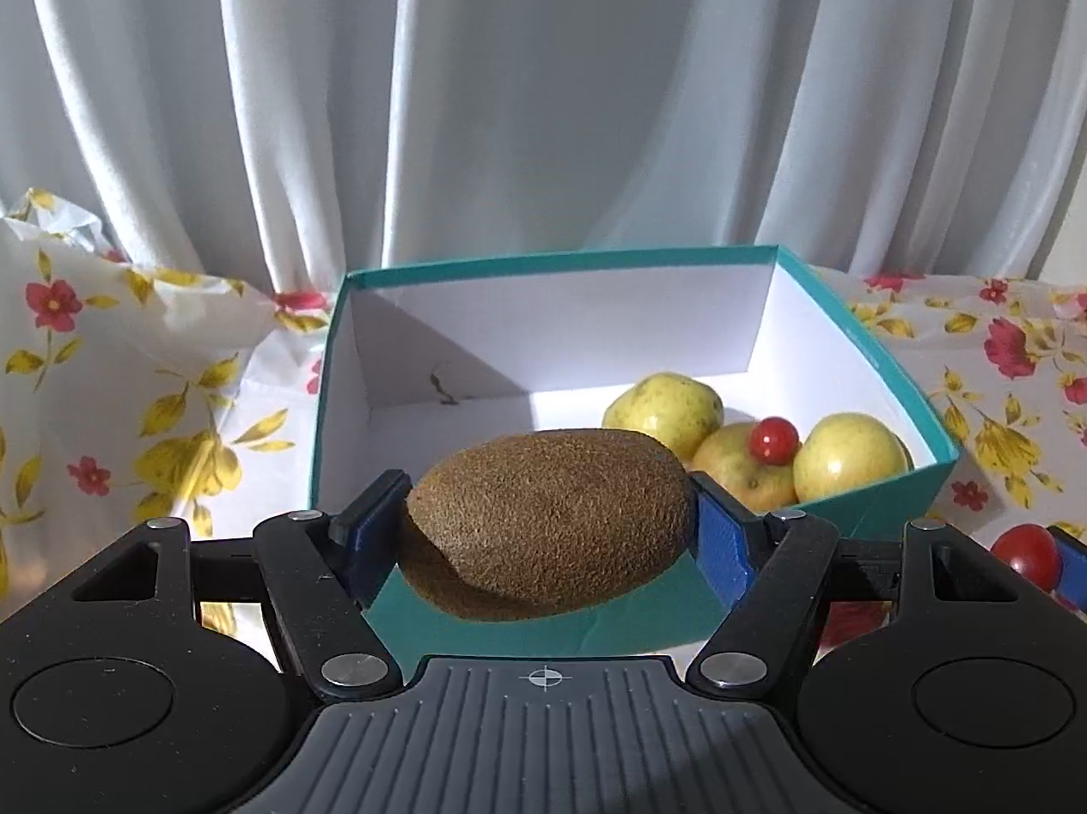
- nearer to lens (the yellow-green fruit at (849, 449) / the cherry tomato at (1030, 549)): cherry tomato
- spatial distance the cherry tomato at (1030, 549) to the yellow-green fruit at (849, 449) (cm): 13.0
- camera-to-kiwi at (539, 522) distance (cm): 11.9
- the kiwi at (539, 522) end-to-end length (cm): 6.0
